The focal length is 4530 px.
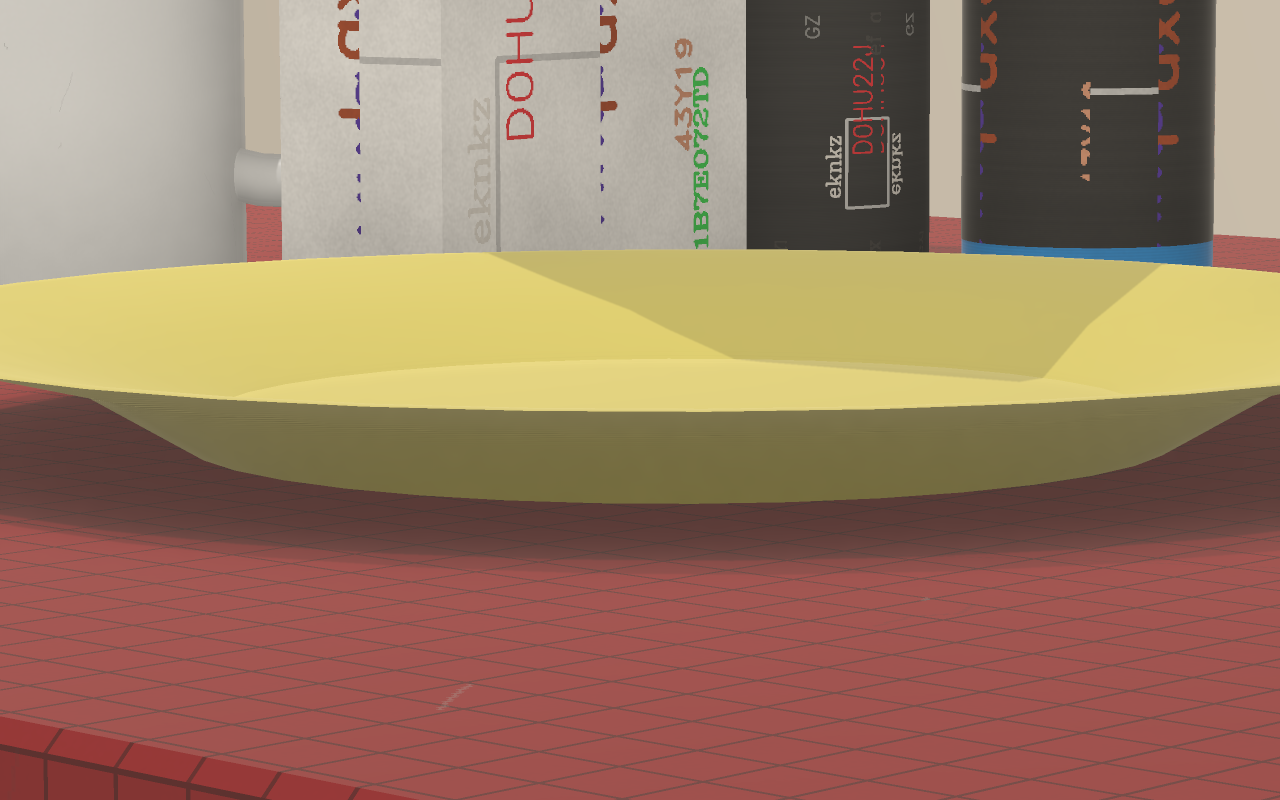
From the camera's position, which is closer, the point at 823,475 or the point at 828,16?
the point at 823,475

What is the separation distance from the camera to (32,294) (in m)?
0.678

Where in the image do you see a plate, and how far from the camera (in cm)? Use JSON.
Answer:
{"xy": [659, 360], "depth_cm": 69.6}

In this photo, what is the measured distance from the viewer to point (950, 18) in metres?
4.688

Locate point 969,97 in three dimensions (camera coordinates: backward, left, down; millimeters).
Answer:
(-781, -57, -52)

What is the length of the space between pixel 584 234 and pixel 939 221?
0.257m

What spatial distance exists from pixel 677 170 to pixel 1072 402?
0.926 ft

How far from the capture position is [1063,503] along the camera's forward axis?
56.5 cm

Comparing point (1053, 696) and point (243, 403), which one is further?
point (243, 403)

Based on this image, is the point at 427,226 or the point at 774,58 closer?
the point at 427,226

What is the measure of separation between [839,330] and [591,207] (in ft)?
0.308

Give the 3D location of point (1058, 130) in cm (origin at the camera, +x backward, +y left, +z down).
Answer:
(-76.7, -7.1, -4.6)

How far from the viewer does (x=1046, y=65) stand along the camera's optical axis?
0.767 meters

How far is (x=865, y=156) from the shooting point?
0.843 meters

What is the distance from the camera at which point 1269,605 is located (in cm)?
48.5

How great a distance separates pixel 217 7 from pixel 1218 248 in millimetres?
238

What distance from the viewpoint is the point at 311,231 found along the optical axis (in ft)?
2.536

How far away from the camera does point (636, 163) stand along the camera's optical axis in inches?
31.31
